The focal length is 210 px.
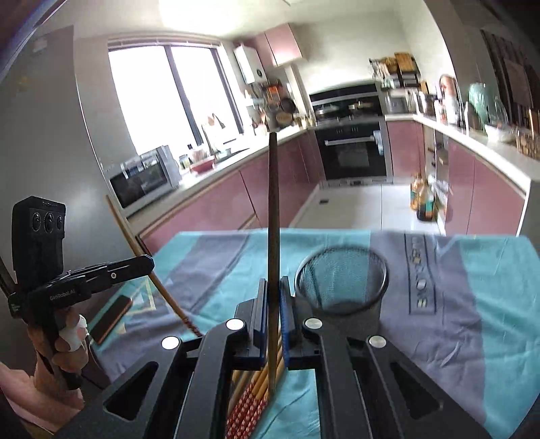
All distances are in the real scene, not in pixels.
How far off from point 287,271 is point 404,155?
86.88 inches

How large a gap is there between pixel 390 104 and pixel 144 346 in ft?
8.480

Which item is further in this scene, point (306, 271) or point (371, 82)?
point (371, 82)

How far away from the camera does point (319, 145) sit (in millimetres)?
2198

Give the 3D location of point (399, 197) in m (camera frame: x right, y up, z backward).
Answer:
(1.290, 0.373, -1.797)

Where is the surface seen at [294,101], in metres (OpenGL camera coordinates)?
(0.316, 1.817, -2.430)

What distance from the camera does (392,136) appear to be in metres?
1.741

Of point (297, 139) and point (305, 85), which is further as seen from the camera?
point (305, 85)

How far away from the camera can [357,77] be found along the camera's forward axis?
1.893 metres

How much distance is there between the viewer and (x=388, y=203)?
1767mm

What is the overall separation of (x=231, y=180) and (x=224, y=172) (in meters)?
0.066

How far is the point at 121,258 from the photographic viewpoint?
0.556 m

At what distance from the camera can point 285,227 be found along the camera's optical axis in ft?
5.705

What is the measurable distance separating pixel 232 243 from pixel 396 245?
34.0cm

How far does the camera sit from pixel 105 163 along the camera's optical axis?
3.002ft

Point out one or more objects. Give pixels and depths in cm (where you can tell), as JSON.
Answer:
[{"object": "black mesh cup", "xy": [341, 286]}, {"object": "oven", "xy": [354, 151], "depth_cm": 205.6}]

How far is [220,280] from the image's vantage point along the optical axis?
1.251ft

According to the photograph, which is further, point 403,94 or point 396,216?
point 403,94
